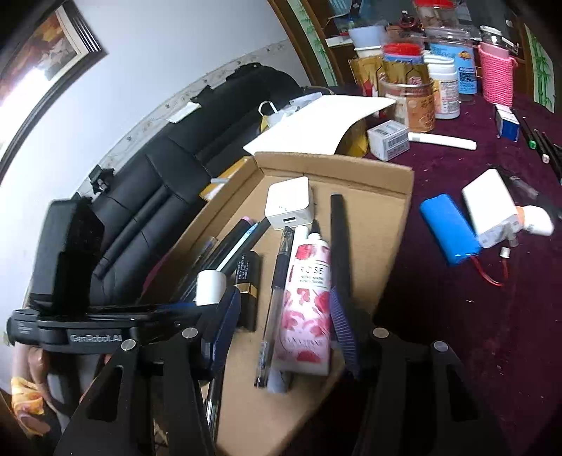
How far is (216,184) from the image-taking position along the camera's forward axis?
0.958 metres

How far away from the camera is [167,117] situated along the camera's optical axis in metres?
0.981

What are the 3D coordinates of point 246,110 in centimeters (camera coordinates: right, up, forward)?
(-20.0, 70.0, 103.2)

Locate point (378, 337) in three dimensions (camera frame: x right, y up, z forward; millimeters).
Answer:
(38, -39, 72)

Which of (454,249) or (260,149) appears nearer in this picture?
(454,249)

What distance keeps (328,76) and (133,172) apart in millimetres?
1473

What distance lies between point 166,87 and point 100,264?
1.038 meters

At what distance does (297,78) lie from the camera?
136.4cm

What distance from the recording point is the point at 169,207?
2.979ft

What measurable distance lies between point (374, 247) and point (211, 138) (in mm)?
1049

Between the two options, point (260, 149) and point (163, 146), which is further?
point (163, 146)

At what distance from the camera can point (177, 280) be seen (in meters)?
0.229

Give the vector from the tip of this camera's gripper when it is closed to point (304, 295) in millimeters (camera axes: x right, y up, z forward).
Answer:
(14, -3, 13)

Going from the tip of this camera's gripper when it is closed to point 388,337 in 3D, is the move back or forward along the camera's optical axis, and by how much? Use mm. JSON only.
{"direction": "back", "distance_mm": 58}

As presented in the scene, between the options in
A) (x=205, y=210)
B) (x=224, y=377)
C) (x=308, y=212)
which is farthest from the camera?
(x=205, y=210)

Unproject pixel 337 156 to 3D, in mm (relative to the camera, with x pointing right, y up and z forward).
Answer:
(55, 81, 201)

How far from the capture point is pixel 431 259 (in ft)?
0.486

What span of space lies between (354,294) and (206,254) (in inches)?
6.85

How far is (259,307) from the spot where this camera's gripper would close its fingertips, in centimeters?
5.5

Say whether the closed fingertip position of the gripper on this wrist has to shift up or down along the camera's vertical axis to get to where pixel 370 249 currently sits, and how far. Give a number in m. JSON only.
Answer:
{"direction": "up", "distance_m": 0.026}

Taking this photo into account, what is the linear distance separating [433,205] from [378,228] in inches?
2.34

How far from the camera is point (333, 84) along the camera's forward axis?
130.9 cm

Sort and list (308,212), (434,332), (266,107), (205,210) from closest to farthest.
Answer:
(434,332), (308,212), (205,210), (266,107)

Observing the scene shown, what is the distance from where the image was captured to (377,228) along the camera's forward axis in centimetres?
17.4

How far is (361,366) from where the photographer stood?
6.4cm

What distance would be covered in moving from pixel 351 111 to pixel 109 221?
1.055 metres

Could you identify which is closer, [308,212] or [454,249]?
[454,249]
